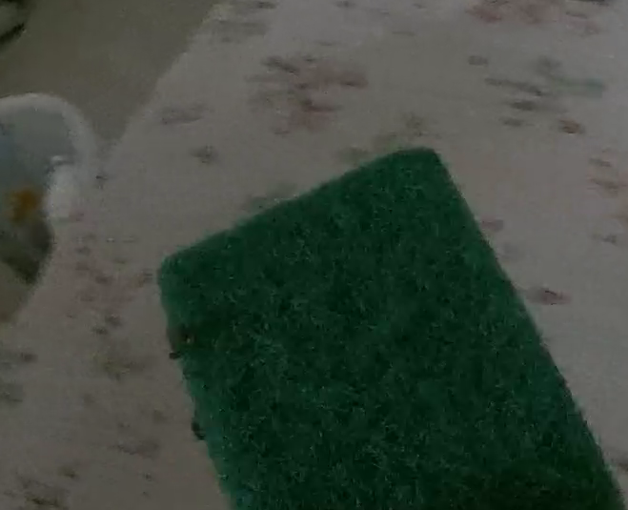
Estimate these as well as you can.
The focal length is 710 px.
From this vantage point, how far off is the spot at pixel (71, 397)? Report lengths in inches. 10.2
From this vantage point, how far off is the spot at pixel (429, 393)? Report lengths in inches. 3.5
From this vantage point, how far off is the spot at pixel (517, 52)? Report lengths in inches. 10.2
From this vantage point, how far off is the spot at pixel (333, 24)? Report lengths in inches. 12.0
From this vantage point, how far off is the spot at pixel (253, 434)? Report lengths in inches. 3.6
